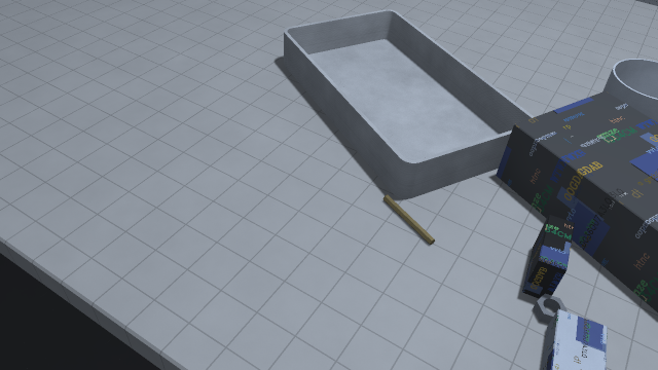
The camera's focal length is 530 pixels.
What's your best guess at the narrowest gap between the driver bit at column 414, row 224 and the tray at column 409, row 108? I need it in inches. ~0.3 inches
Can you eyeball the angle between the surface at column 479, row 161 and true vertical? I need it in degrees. ~0 deg
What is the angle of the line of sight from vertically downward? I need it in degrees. ~47 deg
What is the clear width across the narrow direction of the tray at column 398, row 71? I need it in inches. ~5.9 inches
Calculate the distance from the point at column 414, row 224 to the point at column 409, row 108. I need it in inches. ~7.1 inches
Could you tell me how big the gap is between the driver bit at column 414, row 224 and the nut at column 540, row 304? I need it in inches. ~3.6 inches
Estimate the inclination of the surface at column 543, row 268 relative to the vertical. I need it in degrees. ~0 deg
